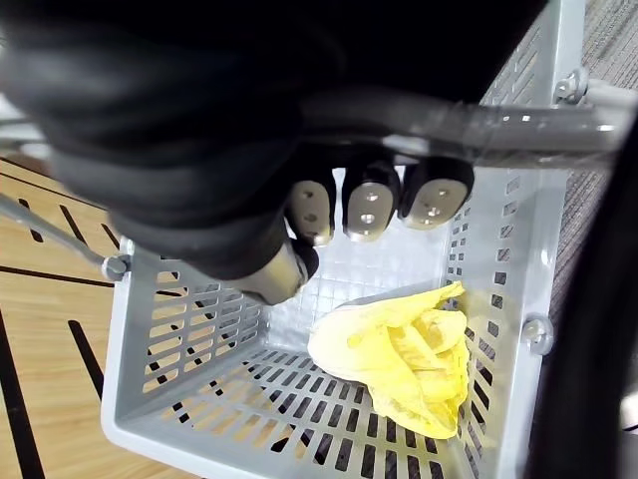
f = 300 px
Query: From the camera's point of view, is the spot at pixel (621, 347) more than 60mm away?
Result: Yes
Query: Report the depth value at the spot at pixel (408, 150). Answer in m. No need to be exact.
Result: Approx. 0.07m
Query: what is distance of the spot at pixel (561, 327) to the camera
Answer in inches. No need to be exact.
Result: Approx. 6in
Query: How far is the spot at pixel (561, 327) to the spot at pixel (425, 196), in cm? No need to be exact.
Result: Approx. 12cm
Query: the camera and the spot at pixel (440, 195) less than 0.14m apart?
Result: Yes
